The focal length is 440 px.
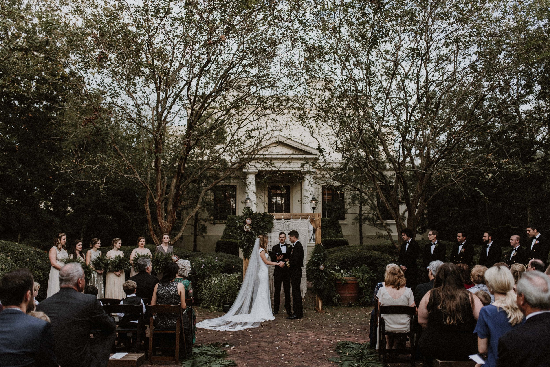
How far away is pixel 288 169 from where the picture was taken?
26.0 m

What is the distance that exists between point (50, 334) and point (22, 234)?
716 inches

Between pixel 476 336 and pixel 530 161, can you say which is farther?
pixel 530 161

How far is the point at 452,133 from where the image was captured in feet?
37.4

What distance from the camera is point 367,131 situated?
11.7 meters

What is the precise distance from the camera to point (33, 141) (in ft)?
56.3

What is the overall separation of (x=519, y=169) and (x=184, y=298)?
394 inches

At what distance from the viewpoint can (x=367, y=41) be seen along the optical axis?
457 inches

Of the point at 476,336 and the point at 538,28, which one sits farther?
the point at 538,28

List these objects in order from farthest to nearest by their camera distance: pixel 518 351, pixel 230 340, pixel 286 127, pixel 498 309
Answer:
pixel 286 127
pixel 230 340
pixel 498 309
pixel 518 351

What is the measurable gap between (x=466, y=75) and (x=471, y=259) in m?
4.82

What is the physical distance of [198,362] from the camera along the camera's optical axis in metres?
6.38

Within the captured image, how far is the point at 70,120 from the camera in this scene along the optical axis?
16.5 m

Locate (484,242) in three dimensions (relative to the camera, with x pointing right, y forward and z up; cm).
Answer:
(521, 1083, -147)

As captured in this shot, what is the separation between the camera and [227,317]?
31.7 ft

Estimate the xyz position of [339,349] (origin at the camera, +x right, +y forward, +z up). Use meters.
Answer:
(1.06, 7.14, -2.72)

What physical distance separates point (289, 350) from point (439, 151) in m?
7.03

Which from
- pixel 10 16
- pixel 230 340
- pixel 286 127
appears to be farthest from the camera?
pixel 286 127

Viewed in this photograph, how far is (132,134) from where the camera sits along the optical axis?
18797 mm

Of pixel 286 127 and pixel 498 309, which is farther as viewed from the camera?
pixel 286 127

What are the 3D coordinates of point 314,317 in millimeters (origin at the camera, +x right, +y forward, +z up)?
(925, 10172, -3130)

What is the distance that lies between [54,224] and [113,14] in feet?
36.6

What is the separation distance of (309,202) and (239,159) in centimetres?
999
